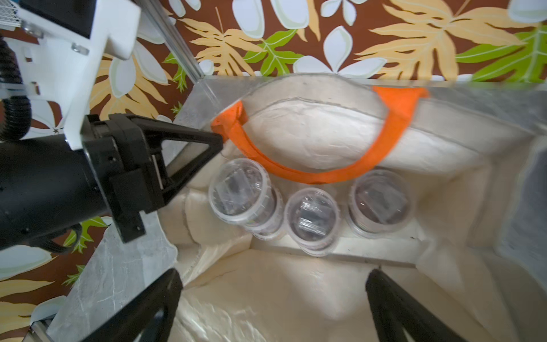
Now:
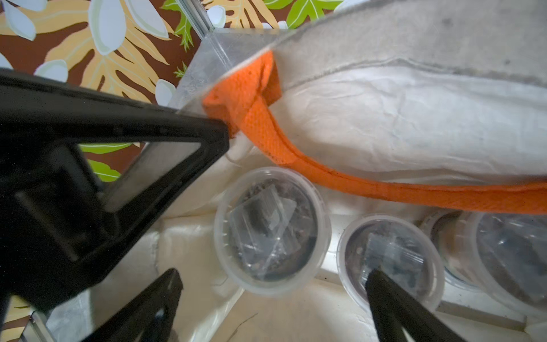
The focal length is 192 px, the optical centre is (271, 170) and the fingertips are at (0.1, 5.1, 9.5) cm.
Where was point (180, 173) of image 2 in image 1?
[200, 159]
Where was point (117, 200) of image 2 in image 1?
[170, 172]
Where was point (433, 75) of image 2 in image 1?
[310, 103]
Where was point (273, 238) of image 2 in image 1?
[241, 195]
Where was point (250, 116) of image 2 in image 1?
[233, 129]
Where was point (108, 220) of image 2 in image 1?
[168, 178]
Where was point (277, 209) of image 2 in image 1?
[244, 181]
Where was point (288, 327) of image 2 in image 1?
[260, 279]
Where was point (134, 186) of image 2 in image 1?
[178, 165]
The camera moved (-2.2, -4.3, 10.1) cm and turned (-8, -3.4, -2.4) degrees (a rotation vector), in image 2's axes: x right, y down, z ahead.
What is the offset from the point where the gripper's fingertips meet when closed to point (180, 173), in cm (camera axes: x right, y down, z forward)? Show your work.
Same point in image 1: (200, 159)
Lens distortion: small
Without the rotation = (200, 159) rotated by (8, 3.4, 2.4) degrees = (213, 129)
Parallax in y = 129 − 173 = -44 px
Pixels from centre = 129 − 170 = -41 px
Depth = (focal length × move down − pixels from centre × move ahead) ÷ parallax = (192 × (-4.3) − (-41) × 10.1) ÷ (-44) = (-825.6 − (-414.1)) ÷ (-44) = -411.5 ÷ (-44) = 9.4 cm
Right of the camera = (x − centre x) × depth ÷ focal length = (180 − 271) × 9.4 ÷ 192 = -4.5 cm
Down from the camera = (y − centre y) × depth ÷ focal length = (173 − 170) × 9.4 ÷ 192 = 0.1 cm
Offset = (right, down, depth) − fingertips = (-4.5, 0.1, 9.4) − (0.1, 5.1, 9.5) = (-4.6, -5.0, -0.1) cm
Would closing now pinch that exact spot? no
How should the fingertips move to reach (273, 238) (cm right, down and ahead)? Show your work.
Same point in image 1: (241, 195)
Lens distortion: small
Without the rotation = (241, 195) rotated by (8, 3.4, 2.4) degrees = (252, 167)
Parallax in y = 167 − 238 = -71 px
Pixels from centre = 167 − 170 = -3 px
Depth = (focal length × move down − pixels from centre × move ahead) ÷ parallax = (192 × (-4.3) − (-3) × 10.1) ÷ (-71) = (-825.6 − (-30.3)) ÷ (-71) = -795.3 ÷ (-71) = 11.2 cm
Right of the camera ≈ 0.1 cm
Down from the camera ≈ 3.7 cm
Offset = (right, down, depth) − fingertips = (0.1, 3.7, 11.2) − (0.1, 5.1, 9.5) = (0.0, -1.4, 1.7) cm
Would closing now pinch that exact spot? no
